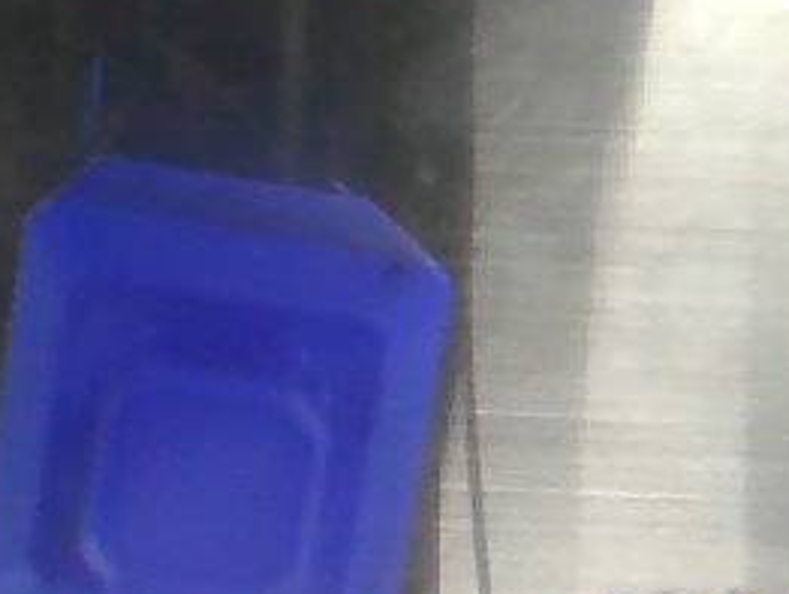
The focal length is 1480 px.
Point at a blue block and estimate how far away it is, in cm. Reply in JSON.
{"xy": [227, 345], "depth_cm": 15.0}
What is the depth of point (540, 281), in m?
0.23
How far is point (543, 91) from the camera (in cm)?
22.1
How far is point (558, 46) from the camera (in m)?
0.22
